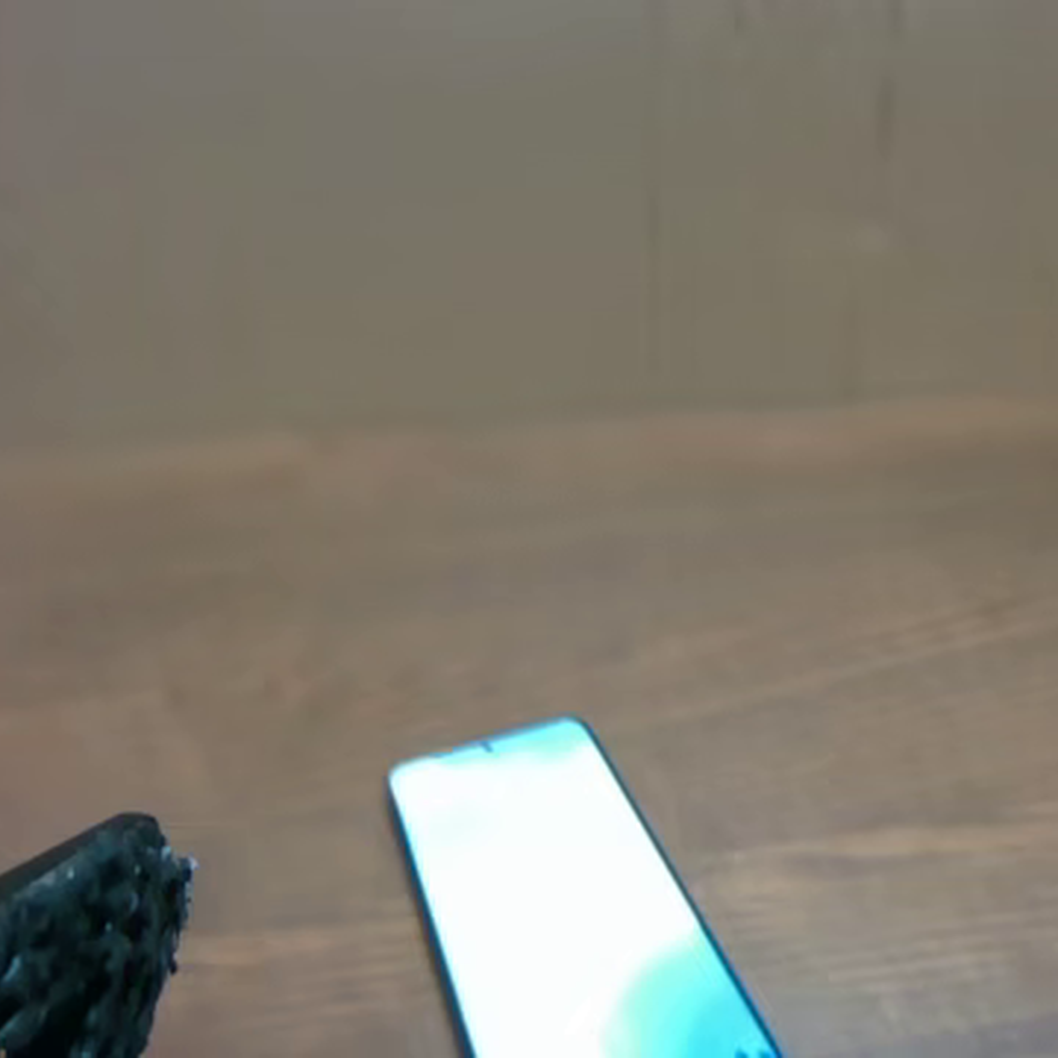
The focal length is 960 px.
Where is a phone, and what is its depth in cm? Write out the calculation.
Position in the image: (586, 965)
Edges: (439, 954), (681, 881)
Size in the image = √((681 − 439)² + (954 − 881)²) = 253 px
True size ≈ 7.5 cm
Depth = focal length × true size ÷ size in the image = 960 × 7.5 ÷ 253 = 28.5 cm
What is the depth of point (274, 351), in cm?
57.8
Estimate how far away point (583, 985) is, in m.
0.263
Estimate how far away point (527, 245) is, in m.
0.581
